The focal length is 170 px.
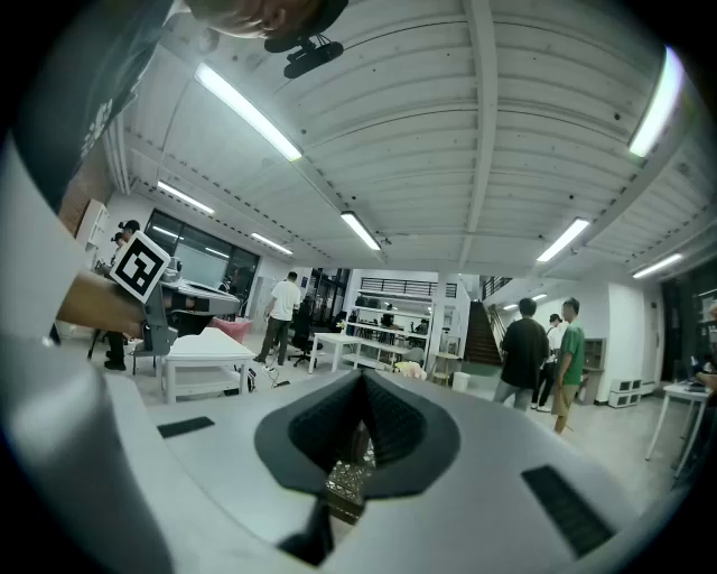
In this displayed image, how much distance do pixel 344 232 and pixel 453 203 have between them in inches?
86.14

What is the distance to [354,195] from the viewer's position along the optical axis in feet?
7.49

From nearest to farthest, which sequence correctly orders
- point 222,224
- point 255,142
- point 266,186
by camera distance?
point 255,142, point 266,186, point 222,224

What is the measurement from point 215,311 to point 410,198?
2.48 meters

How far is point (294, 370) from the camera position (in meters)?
2.69

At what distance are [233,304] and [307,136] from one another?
6.541 ft

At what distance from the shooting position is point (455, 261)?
145.14 inches

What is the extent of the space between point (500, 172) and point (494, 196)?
0.40 m

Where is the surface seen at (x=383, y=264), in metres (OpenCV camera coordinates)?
(0.564, -0.621, 4.389)

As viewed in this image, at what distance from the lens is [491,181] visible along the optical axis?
1.44 m

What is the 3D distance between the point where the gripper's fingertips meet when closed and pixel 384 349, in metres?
3.23

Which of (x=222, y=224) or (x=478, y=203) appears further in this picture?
(x=222, y=224)

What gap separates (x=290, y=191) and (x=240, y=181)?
868 millimetres

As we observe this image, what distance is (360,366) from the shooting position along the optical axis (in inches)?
146.14

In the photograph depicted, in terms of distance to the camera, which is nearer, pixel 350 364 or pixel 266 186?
pixel 266 186

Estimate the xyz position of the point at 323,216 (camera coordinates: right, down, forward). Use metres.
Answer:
(-0.723, -1.313, 2.963)

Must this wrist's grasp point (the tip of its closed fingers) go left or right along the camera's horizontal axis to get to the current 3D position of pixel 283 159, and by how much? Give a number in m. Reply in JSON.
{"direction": "left", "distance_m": 0.963}

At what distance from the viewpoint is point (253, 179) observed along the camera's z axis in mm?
2067

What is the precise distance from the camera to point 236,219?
3.41m

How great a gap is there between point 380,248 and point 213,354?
9.356 feet

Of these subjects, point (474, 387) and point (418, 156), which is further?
point (474, 387)

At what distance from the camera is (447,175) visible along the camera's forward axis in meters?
1.59

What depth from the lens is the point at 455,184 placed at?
1.68 m

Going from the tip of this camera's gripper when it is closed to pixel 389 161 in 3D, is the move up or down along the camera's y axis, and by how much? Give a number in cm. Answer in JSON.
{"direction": "up", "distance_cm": 144.2}

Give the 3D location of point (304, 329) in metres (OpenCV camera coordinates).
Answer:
(-1.253, 0.894, 3.494)

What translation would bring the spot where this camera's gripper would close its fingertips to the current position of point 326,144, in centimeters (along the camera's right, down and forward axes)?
(-37.2, -157.9, 135.6)

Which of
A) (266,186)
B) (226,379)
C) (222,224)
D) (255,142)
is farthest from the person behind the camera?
(222,224)
